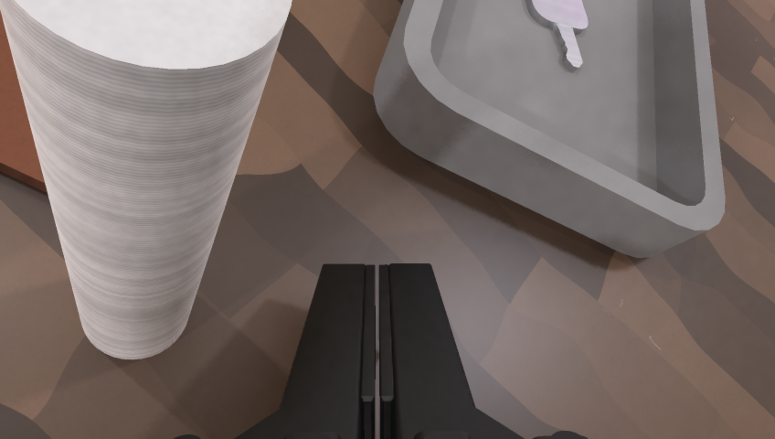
would 8 in of forward travel leave the gripper short of the tray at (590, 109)
True or false?
false
Please say distance from gripper finger tip until the cylinder.
3.2 in
Compute the distance along the gripper's forward axis from the finger tips to the key.
4.3 in
Relative to the gripper, how far over to the left or right is the key?
2.7 in to the right
With respect to the TCP, which is closer, the point at (633, 138) or the point at (564, 358)?
the point at (564, 358)
Tell me the sideways distance I'd have to cover to line up with the tray.
2.9 in to the right
How far sideways must you move the gripper to be aligned with the point at (460, 26)?
1.1 in to the right
